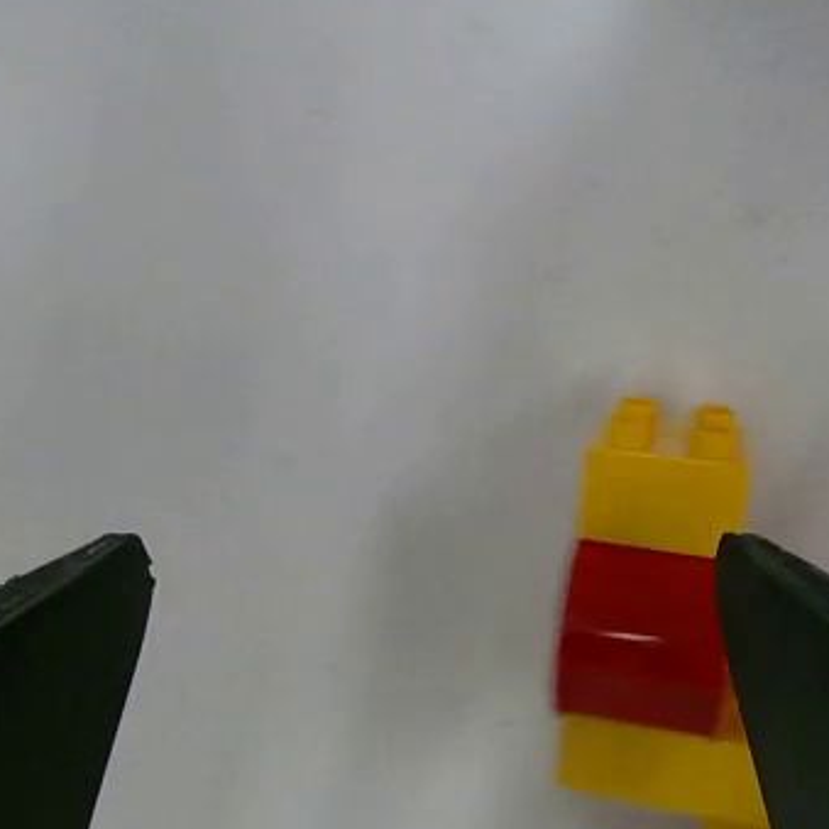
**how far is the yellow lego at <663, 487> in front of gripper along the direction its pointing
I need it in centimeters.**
about 3.2 cm

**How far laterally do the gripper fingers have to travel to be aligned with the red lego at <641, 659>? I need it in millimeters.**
right 41 mm

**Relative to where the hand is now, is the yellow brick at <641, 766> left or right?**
right

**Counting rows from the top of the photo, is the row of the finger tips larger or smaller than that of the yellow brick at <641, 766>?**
smaller

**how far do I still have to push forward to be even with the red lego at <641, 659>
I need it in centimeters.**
about 0.6 cm

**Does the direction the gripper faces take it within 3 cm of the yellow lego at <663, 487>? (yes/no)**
no

